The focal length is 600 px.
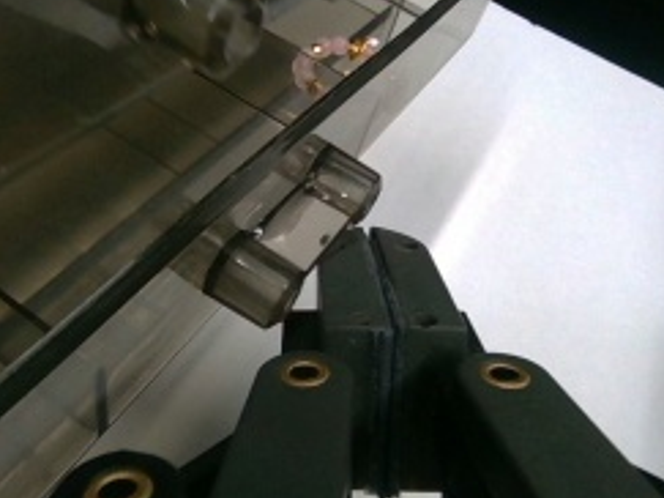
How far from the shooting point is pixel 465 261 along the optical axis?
170 mm

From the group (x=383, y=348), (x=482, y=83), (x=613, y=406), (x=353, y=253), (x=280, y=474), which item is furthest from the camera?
(x=482, y=83)

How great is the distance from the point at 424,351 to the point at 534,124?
18.0 centimetres

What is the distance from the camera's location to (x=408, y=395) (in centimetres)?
6.9

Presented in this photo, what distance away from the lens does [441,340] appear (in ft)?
0.218

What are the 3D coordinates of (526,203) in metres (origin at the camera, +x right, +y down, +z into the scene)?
(0.063, -0.015, 0.194)

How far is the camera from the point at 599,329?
16.8cm

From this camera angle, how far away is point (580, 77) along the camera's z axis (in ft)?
0.841

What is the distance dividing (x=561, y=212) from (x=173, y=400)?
0.459ft

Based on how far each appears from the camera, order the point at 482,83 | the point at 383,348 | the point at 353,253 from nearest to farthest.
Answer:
the point at 383,348 → the point at 353,253 → the point at 482,83

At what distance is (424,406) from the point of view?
0.226ft

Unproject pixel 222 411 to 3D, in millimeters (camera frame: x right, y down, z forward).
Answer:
(-22, 33, 118)

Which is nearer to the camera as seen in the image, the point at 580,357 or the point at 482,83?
the point at 580,357

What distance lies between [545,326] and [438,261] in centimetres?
3.4

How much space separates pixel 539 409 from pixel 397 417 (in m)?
0.019

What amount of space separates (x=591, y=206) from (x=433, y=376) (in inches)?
6.19

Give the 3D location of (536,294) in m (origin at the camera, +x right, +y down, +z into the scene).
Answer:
(0.058, 0.013, 0.170)

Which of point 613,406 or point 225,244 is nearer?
point 225,244

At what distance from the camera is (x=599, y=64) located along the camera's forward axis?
270 millimetres

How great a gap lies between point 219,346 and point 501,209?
4.12 inches

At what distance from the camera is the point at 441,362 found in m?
0.067

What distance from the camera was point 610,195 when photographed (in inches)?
8.26
